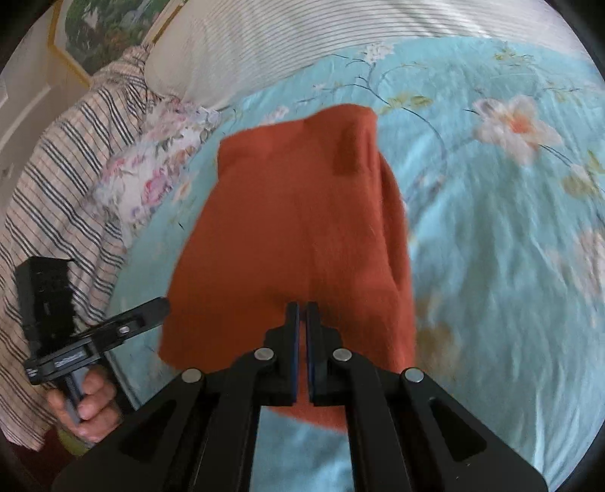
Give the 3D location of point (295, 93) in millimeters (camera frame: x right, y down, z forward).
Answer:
(-10, -293, 365)

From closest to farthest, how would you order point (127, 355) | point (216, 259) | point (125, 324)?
point (125, 324) → point (216, 259) → point (127, 355)

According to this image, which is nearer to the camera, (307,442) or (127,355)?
(307,442)

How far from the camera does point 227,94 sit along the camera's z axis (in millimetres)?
498

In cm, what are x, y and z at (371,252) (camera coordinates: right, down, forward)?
(4.0, 0.1, 12.7)

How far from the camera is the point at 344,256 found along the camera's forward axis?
133mm

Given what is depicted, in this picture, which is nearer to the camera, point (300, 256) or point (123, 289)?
point (300, 256)

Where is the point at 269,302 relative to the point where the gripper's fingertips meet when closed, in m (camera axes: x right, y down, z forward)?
(-0.021, -0.002, 0.020)

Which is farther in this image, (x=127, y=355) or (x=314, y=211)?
(x=127, y=355)

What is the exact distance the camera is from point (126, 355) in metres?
0.272

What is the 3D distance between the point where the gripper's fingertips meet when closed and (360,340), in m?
0.037

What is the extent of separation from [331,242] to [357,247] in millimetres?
18

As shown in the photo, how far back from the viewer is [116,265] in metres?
0.476

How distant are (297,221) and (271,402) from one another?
0.410ft

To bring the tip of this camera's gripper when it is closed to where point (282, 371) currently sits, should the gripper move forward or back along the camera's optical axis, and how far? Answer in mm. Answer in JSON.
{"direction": "back", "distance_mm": 55}

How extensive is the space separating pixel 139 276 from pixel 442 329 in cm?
48.4

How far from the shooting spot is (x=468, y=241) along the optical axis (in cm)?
13.1

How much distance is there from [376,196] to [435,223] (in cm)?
5.5

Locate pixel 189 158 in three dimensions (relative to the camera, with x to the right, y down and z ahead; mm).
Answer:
(-291, -239, 528)

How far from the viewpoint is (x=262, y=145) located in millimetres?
271

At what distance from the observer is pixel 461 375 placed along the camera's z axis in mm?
92

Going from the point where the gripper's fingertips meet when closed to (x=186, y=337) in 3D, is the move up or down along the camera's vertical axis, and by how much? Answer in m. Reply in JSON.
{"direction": "down", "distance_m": 0.043}

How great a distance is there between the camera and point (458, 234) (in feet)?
0.457

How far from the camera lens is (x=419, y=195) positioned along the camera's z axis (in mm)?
176

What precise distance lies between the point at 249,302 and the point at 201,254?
0.089m

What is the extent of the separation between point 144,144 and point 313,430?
71.4 centimetres

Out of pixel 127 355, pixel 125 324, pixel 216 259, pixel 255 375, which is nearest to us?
pixel 255 375
